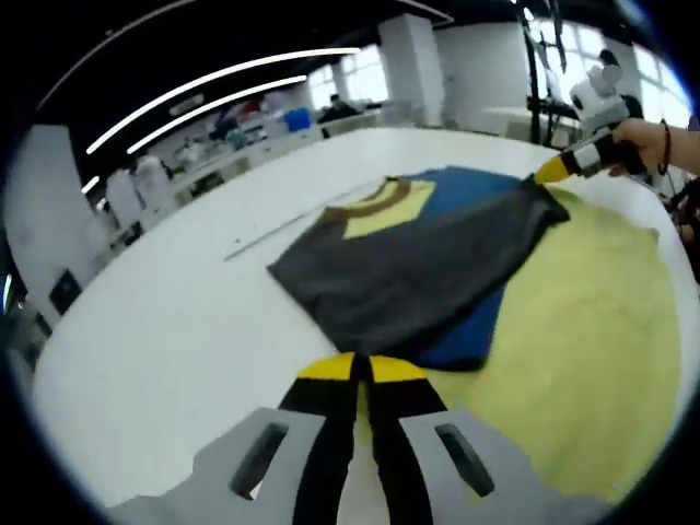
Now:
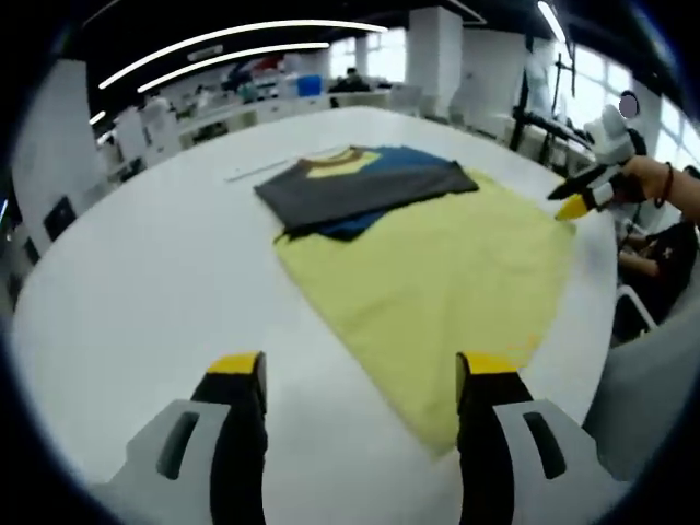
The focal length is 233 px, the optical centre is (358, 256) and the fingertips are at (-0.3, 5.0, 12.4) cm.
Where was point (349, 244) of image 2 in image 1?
[479, 374]
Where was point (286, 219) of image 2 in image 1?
[339, 337]
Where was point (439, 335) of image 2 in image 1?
out of view
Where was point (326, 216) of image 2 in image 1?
[414, 325]
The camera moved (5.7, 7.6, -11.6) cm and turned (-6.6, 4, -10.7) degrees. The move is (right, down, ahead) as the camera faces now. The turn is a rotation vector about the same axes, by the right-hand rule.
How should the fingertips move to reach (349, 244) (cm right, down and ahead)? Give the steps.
Same point in image 1: (479, 374)
Lens distortion: too large to triangulate
Depth: about 22.5 cm
Right of the camera = (x - centre x) * depth / focal length = (349 - 358) * 22.5 / 233 = -0.9 cm
Down from the camera = (y - centre y) * depth / focal length = (244 - 256) * 22.5 / 233 = -1.2 cm
From the fingertips = (right, down, depth) - fingertips = (-0.9, -1.2, 22.5) - (-0.3, 5.0, 12.4) = (-0.6, -6.2, 10.1) cm
Would the fingertips close on that exact spot? no
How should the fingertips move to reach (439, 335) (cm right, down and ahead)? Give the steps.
Same point in image 1: out of view, so can't triangulate
Depth: about 15.4 cm
Right of the camera: about 5.8 cm
Down from the camera: about 5.6 cm
From the fingertips = (right, down, depth) - fingertips = (5.8, 5.6, 15.4) - (-0.3, 5.0, 12.4) = (6.1, 0.6, 3.0) cm
Would the fingertips close on that exact spot? no
